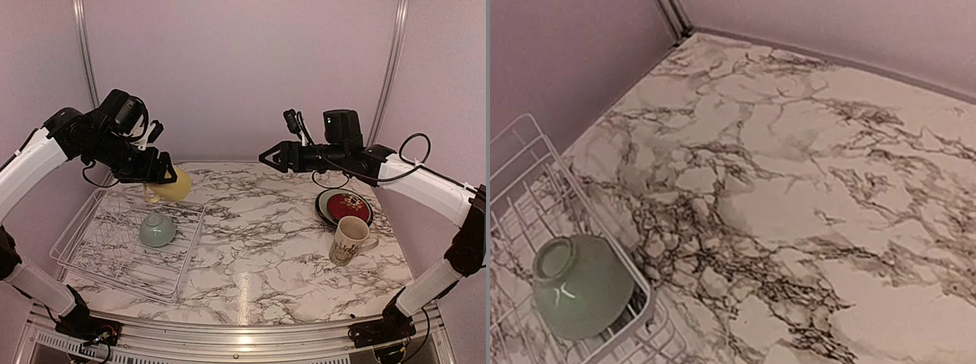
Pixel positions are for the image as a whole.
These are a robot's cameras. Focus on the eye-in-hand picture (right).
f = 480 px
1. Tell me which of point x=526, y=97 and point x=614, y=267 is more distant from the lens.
point x=526, y=97
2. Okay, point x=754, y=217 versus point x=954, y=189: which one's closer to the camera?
point x=954, y=189
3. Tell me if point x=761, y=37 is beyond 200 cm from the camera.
no
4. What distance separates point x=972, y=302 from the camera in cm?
approx. 35.4 cm
